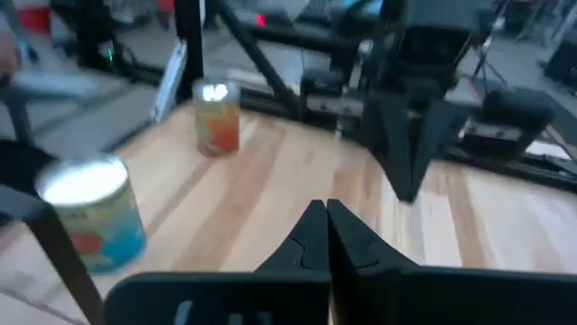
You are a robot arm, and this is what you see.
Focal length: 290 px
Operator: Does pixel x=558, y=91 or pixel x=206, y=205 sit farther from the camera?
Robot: pixel x=558, y=91
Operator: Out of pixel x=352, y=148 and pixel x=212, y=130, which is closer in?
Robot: pixel x=212, y=130
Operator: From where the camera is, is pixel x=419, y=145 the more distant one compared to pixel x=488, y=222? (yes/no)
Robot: no
